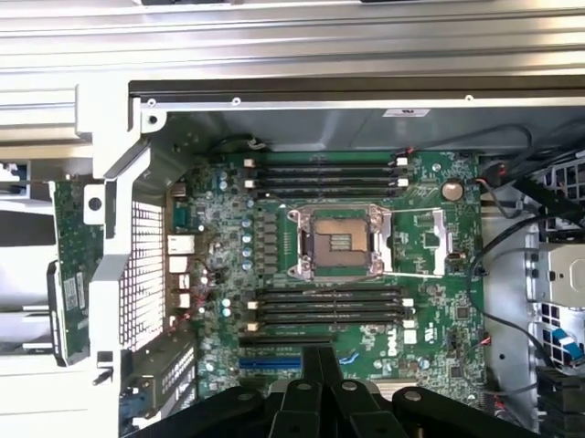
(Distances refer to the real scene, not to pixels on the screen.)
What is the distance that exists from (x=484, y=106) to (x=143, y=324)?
280 millimetres

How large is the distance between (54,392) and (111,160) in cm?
30.1

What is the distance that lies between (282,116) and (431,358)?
0.276 meters

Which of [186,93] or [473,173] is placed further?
[473,173]

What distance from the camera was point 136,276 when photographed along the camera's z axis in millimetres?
263

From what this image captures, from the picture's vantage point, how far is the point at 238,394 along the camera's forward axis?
0.103 meters

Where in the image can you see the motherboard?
[430,209]

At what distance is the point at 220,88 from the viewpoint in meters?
0.210

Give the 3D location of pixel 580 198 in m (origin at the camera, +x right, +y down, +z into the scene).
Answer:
(0.253, -0.022, 0.311)

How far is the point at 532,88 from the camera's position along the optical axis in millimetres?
210

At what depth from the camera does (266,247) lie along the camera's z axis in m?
0.353

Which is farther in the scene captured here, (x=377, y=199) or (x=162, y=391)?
(x=377, y=199)

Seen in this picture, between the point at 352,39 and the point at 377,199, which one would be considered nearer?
the point at 377,199

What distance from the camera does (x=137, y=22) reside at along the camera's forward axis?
0.383 m

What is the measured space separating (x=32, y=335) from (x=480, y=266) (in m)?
0.455

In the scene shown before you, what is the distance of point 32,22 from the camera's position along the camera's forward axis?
383 mm

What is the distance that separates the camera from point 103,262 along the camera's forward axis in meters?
0.217

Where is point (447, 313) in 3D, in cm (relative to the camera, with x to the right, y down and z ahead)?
(15.4, 9.0, 35.5)
